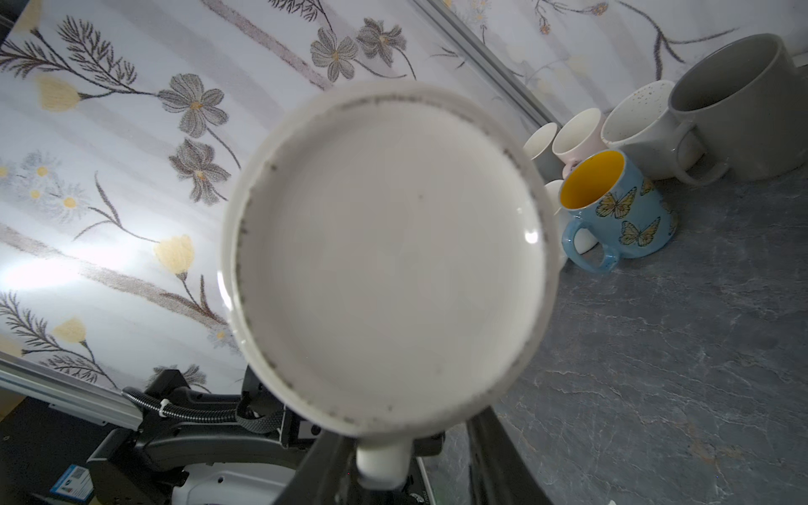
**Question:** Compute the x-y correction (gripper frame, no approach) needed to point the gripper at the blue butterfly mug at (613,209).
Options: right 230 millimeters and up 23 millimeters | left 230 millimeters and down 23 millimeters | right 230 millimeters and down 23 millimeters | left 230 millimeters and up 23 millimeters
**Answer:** right 230 millimeters and down 23 millimeters

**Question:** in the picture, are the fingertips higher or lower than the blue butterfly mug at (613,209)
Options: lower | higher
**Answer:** lower

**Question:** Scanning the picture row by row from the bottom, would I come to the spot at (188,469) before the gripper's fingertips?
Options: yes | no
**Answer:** yes

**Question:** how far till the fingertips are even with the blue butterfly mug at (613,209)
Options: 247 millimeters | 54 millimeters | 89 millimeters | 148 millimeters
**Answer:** 247 millimeters

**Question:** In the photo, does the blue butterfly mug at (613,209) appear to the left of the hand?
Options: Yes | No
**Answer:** No

